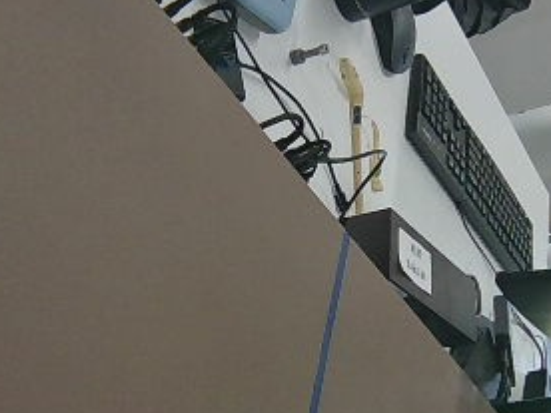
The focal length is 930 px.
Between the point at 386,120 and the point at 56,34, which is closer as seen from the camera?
the point at 56,34

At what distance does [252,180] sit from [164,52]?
110 mm

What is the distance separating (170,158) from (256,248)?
0.099 metres

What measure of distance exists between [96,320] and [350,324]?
287 millimetres

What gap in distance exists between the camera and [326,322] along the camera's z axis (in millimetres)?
719

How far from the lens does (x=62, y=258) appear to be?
0.503 m

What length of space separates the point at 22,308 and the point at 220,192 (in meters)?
0.194

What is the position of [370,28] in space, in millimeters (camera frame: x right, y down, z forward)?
(118, -219, 1165)

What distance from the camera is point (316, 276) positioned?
72.1 centimetres

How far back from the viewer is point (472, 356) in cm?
112.6

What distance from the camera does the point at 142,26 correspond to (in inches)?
23.77

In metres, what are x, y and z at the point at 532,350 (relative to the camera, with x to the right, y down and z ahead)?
(0.412, 0.230, 1.449)

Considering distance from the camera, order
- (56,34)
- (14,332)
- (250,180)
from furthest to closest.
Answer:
1. (250,180)
2. (56,34)
3. (14,332)

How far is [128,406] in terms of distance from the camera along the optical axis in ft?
1.703

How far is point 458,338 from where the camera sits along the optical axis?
3.486ft

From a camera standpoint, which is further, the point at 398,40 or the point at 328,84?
the point at 398,40

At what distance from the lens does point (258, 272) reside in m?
0.656

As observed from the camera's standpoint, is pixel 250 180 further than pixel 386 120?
No

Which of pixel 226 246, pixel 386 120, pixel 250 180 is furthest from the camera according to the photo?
pixel 386 120

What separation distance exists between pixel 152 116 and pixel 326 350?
0.232 meters

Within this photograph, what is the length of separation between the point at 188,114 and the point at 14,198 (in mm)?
167

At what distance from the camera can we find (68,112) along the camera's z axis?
1.747 feet

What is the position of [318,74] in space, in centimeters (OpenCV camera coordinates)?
(4.7, -14.2, 101.9)
